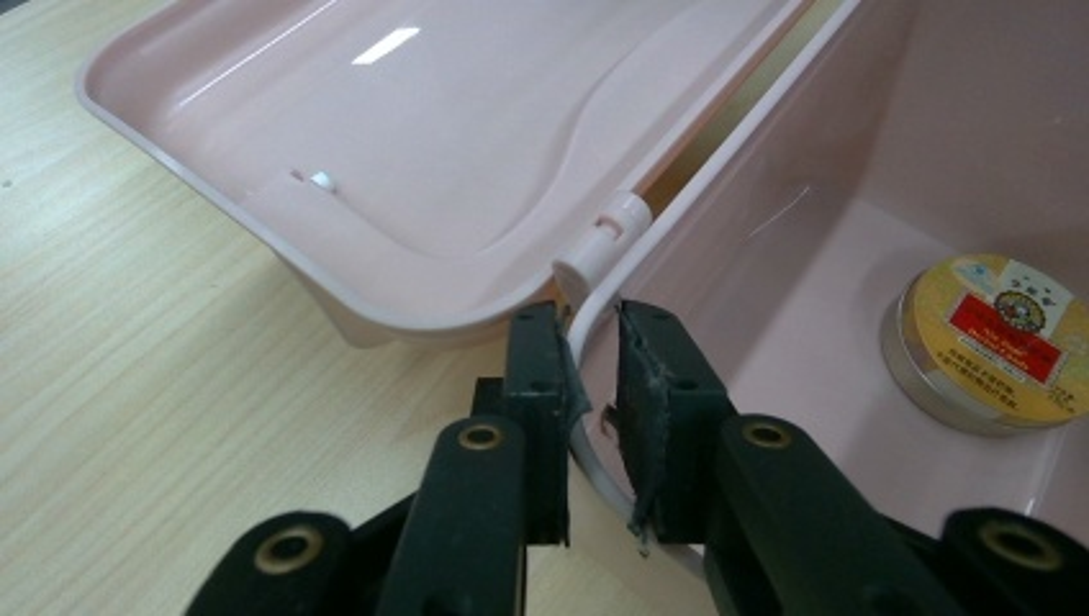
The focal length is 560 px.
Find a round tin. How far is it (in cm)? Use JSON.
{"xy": [984, 329], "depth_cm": 20.9}
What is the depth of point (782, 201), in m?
0.248
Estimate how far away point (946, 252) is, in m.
0.243
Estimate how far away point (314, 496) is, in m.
0.202
